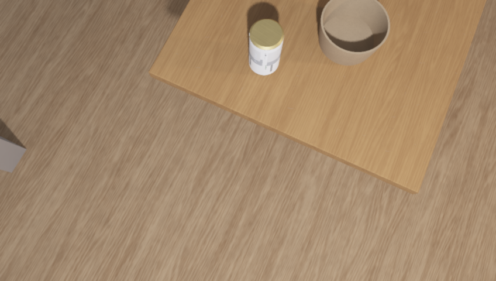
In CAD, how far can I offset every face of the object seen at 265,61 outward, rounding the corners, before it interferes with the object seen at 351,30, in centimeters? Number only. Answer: 8.9
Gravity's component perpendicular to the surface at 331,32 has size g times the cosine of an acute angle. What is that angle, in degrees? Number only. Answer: 0
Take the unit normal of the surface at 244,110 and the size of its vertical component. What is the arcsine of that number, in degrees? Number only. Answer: 88
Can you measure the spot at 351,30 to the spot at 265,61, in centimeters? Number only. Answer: 23.6
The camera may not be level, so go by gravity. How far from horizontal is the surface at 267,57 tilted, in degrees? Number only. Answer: 90
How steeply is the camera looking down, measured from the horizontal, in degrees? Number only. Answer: 76
